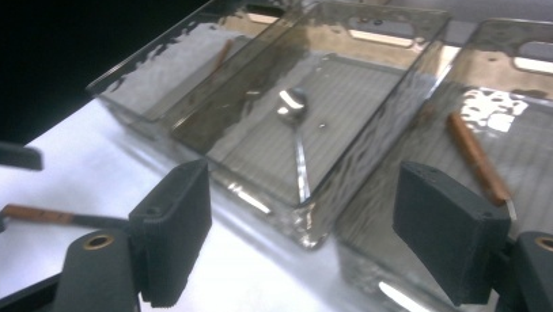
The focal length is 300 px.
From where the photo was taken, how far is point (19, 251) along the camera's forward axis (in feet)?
1.03

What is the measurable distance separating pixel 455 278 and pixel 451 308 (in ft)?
0.27

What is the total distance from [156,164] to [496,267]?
34.9cm

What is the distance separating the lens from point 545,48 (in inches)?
10.20

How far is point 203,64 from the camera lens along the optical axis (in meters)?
0.48

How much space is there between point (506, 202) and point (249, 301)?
21.6cm

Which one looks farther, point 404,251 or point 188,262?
point 404,251

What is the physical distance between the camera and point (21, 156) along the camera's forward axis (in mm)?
285

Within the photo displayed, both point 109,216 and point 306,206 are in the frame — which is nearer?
point 306,206

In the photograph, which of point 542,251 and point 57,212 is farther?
point 57,212

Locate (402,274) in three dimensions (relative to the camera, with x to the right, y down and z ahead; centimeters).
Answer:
(6.5, 6.1, 15.0)

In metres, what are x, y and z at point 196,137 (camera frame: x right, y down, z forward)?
(-0.080, -0.018, 0.295)

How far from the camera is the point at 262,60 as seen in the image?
328mm

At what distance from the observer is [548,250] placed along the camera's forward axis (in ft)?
0.20

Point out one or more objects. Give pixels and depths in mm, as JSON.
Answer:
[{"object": "wooden-handled utensil", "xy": [477, 158], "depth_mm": 249}]

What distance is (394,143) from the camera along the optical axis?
20.5cm

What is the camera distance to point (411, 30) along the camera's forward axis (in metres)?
0.33

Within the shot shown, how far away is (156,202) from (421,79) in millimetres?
293
